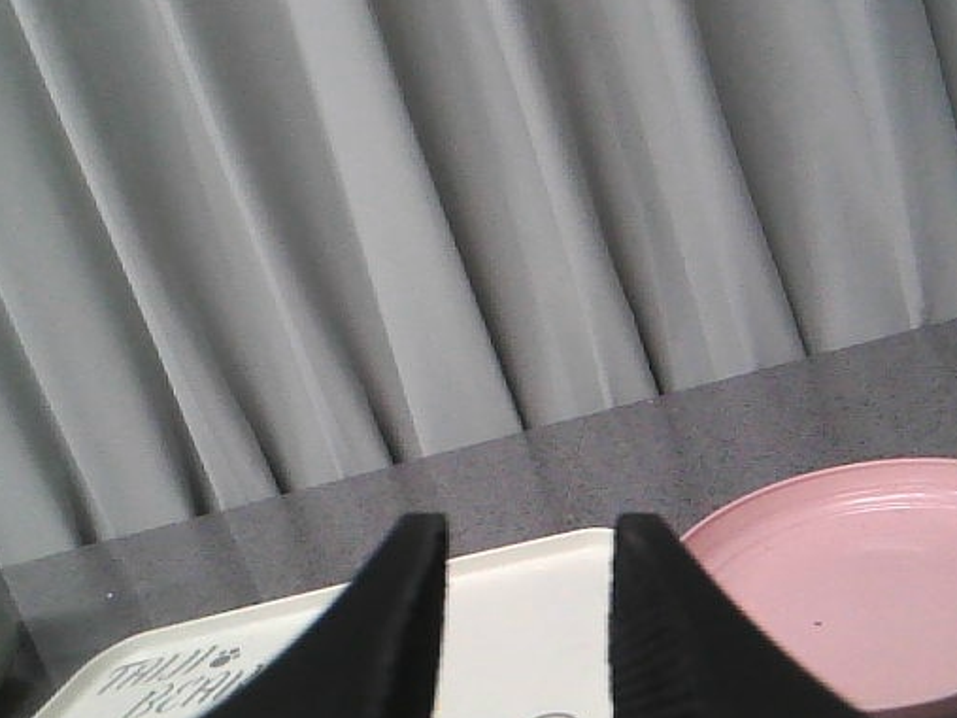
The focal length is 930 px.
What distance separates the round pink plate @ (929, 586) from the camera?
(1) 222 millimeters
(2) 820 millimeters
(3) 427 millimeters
3
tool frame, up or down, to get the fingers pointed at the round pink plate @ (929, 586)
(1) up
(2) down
2
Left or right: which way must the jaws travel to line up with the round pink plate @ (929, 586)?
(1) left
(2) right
2
